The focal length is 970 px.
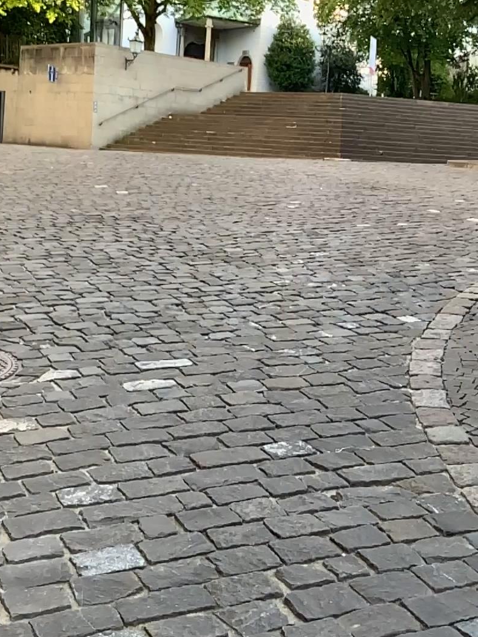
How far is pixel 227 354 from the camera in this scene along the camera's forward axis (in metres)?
4.80

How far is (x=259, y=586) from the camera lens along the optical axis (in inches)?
105

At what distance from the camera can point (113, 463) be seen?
3431mm

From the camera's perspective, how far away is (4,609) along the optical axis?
8.12 feet

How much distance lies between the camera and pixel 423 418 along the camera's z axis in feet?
13.4

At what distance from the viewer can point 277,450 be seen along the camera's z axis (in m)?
3.66

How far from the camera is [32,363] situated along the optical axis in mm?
4479

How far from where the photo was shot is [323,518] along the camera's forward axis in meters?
3.12
